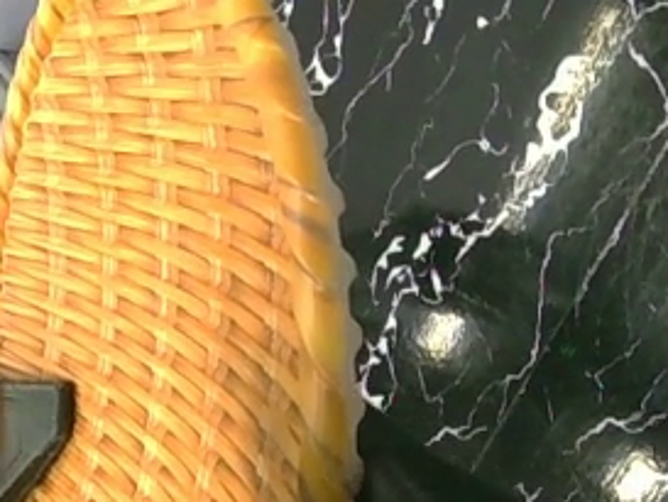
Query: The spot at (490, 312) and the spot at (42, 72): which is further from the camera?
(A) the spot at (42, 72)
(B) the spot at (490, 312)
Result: (B) the spot at (490, 312)
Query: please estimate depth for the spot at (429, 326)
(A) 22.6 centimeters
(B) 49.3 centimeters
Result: (B) 49.3 centimeters
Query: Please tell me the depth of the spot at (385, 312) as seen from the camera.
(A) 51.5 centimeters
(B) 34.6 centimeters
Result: (A) 51.5 centimeters
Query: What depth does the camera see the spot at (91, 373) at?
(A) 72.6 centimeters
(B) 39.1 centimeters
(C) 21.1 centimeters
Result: (C) 21.1 centimeters
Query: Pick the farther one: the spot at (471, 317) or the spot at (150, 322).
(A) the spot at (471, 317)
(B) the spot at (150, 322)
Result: (A) the spot at (471, 317)
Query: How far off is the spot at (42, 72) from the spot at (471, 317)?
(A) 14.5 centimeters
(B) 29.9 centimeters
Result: (B) 29.9 centimeters
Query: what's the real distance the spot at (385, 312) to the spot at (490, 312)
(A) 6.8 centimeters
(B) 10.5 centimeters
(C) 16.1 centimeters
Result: (A) 6.8 centimeters
